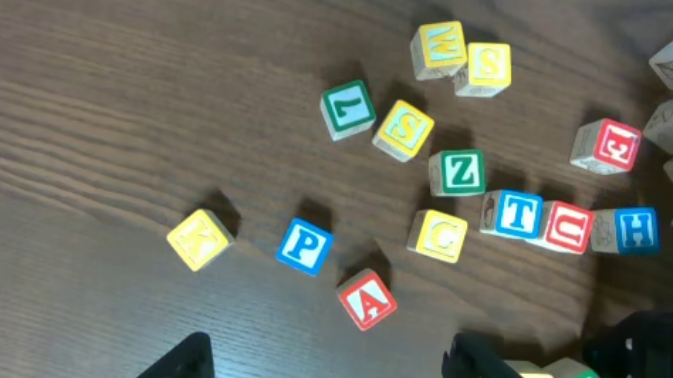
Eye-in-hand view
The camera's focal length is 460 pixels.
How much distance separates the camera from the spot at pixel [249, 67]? It's about 34.3 cm away.
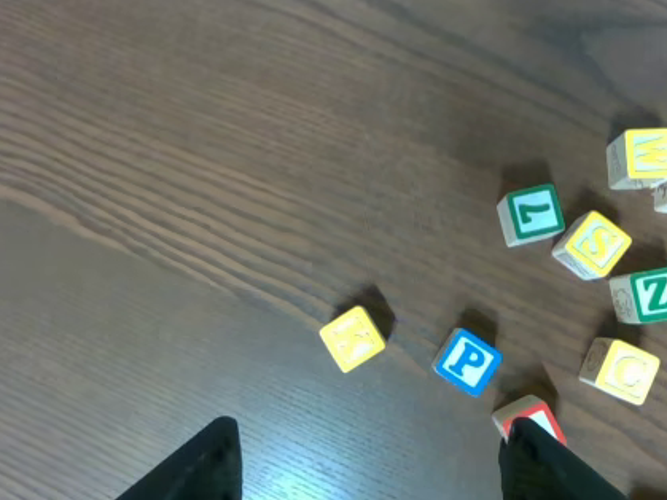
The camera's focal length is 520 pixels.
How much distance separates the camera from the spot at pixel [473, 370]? It's about 29.9 cm away.
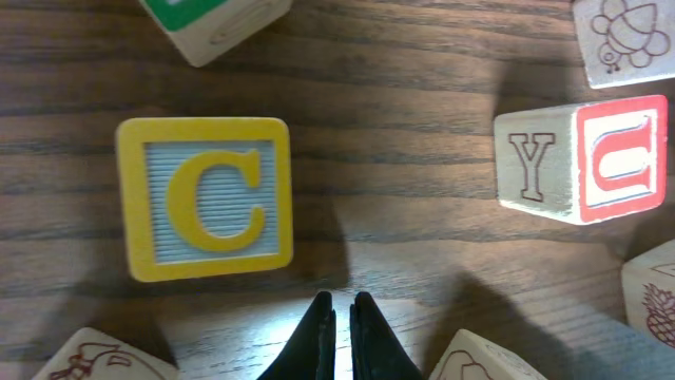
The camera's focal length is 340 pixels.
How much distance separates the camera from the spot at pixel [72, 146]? It's about 8.2 cm away.
